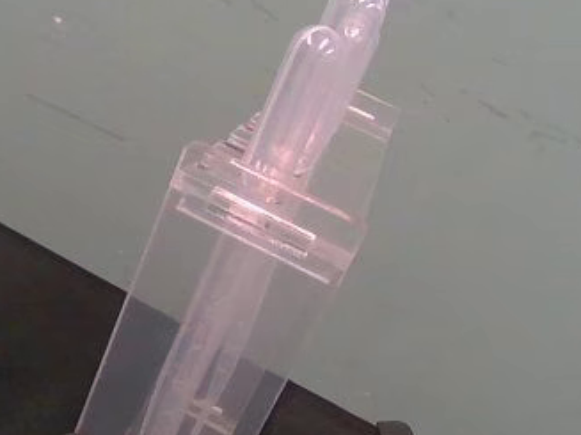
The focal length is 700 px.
<question>Which one is closer to the lens, the spot at pixel x=267, y=434 or the spot at pixel x=477, y=240, in this image?</question>
<answer>The spot at pixel x=267, y=434 sits closer.</answer>
<question>The spot at pixel x=86, y=304 — depth? (in m)</question>
<answer>I'd estimate 0.397 m.</answer>
<question>Distance from the spot at pixel x=151, y=45 to the spot at pixel x=36, y=370? (in m)</question>
<answer>About 0.394 m, straight-line.</answer>
<question>So how far away from us is the spot at pixel x=196, y=39 in this picture? (in m)</question>
<answer>Estimated at 0.638 m.</answer>
